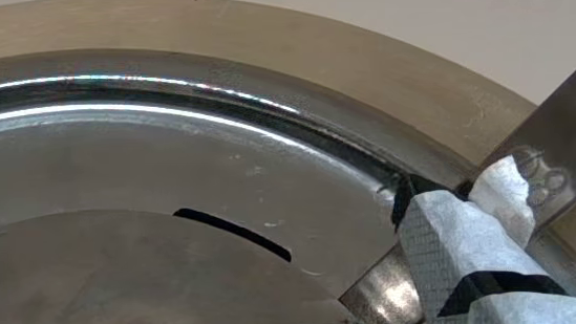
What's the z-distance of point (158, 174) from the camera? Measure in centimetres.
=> That's 16.7 cm.
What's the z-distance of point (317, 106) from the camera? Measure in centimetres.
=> That's 17.5 cm.
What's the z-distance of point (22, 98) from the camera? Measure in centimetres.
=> That's 17.0 cm.
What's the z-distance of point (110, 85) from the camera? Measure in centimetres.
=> That's 17.3 cm.
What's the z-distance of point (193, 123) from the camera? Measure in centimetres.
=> That's 17.2 cm.
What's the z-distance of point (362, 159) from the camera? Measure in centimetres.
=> That's 16.8 cm.
